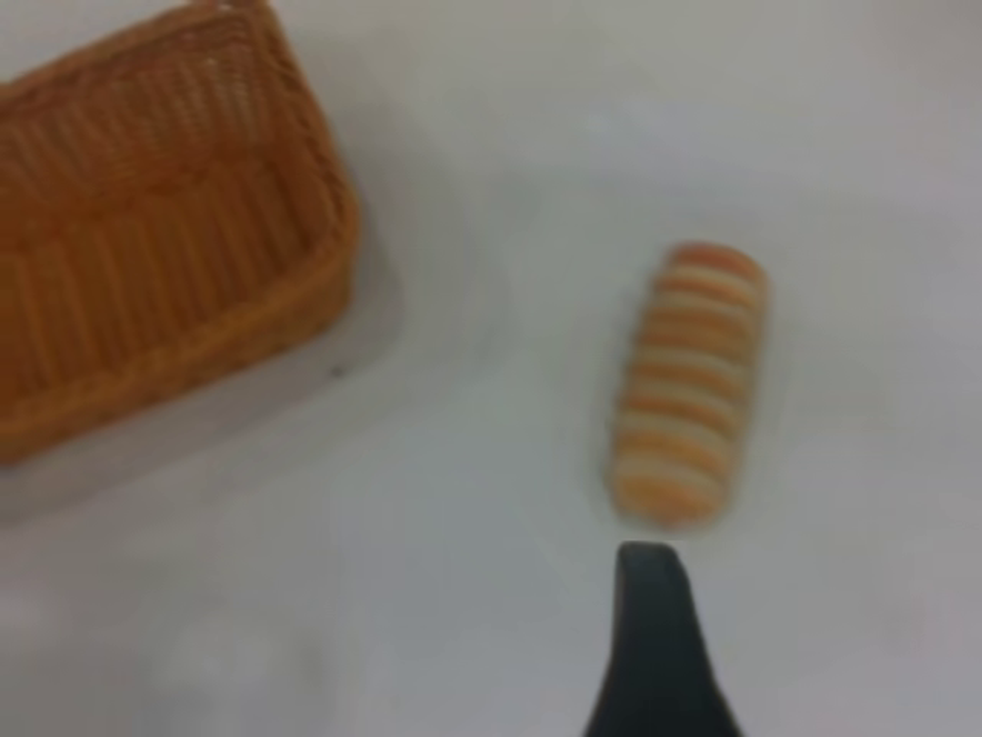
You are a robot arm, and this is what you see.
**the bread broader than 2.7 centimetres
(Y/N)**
Y

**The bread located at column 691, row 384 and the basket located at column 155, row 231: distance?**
Looks like 32 centimetres.

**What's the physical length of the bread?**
14 centimetres end to end.

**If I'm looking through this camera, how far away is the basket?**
It's about 55 centimetres away.

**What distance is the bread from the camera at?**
Its depth is about 43 centimetres.

